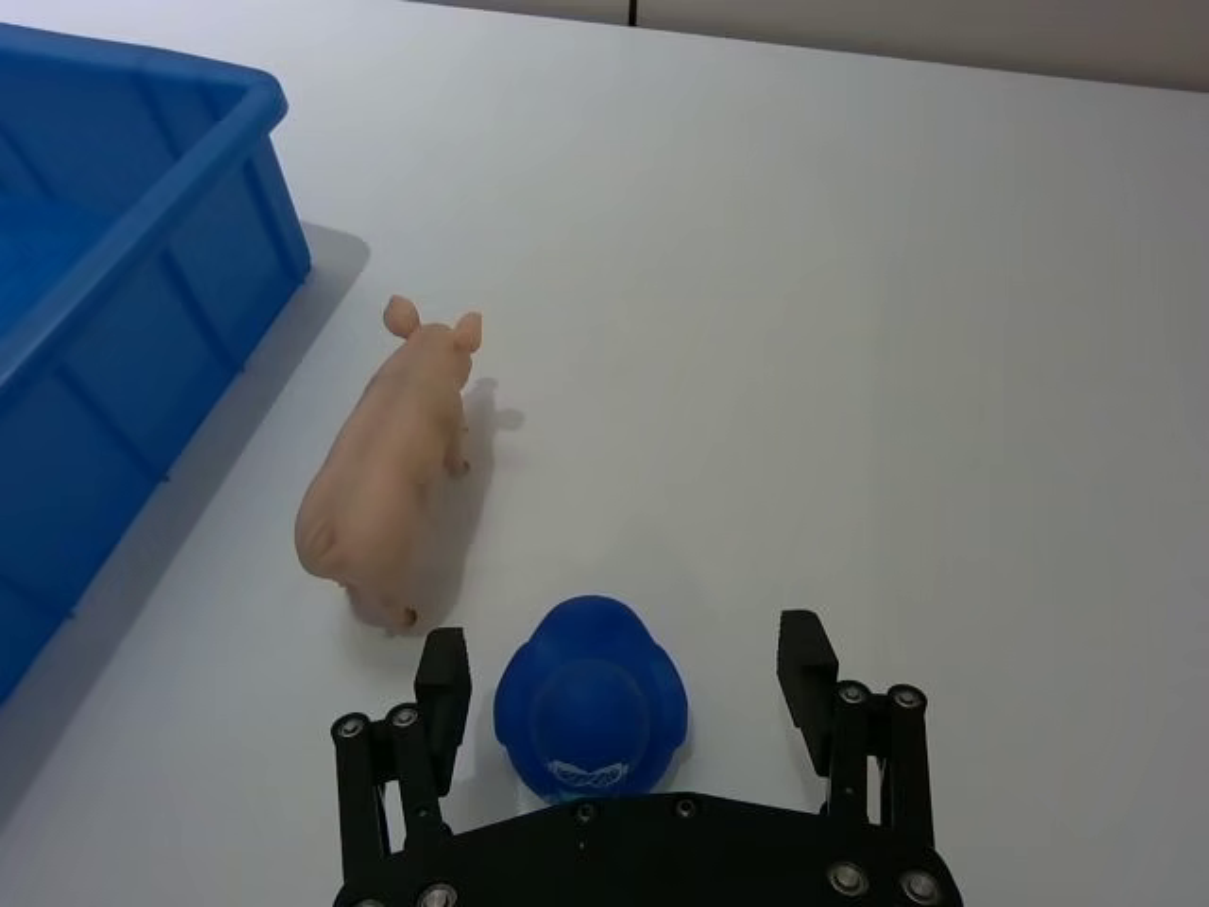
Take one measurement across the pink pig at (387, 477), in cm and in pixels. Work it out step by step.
Real size ~ 8.1 cm
Edge pixels: (347, 594), (441, 324)
Size in pixels = sqrt((441 - 347)**2 + (594 - 324)**2) = 286 px
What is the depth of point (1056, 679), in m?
0.207
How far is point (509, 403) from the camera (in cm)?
26.0
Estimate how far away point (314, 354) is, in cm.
27.0
